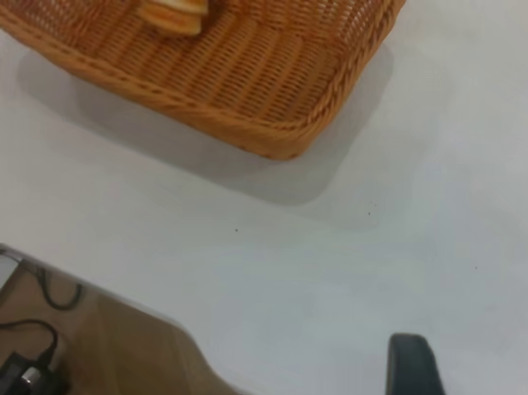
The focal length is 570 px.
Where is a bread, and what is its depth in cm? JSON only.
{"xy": [175, 15], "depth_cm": 48.2}
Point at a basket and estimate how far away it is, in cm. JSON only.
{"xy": [256, 76], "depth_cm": 50.2}
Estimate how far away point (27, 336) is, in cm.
124.9
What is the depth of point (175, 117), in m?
0.416
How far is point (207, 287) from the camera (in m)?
0.431
